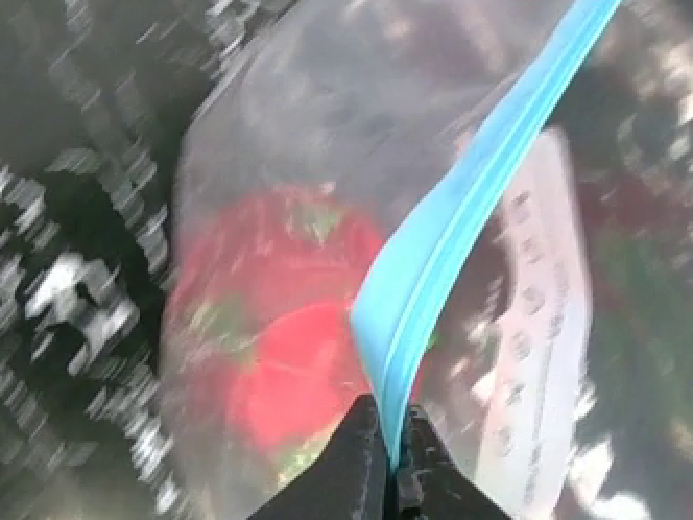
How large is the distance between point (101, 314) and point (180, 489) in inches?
3.32

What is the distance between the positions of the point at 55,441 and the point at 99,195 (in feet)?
0.356

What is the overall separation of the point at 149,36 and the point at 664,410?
0.301 m

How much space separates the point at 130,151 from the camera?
37.2cm

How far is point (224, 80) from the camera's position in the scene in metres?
0.379

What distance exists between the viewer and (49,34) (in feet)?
1.225

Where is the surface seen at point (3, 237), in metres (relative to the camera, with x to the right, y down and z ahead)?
(-0.147, -0.009, 0.362)

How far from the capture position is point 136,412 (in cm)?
36.0

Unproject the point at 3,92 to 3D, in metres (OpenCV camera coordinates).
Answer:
(-0.148, -0.072, 0.369)

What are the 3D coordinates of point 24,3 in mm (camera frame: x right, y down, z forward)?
(-141, -112, 374)

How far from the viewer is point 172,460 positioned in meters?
0.359

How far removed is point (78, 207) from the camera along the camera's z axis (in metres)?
0.367

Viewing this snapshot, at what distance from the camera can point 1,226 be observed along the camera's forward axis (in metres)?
0.362

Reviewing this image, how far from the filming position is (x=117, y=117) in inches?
14.67

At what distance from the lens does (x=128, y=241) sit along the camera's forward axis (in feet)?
1.206
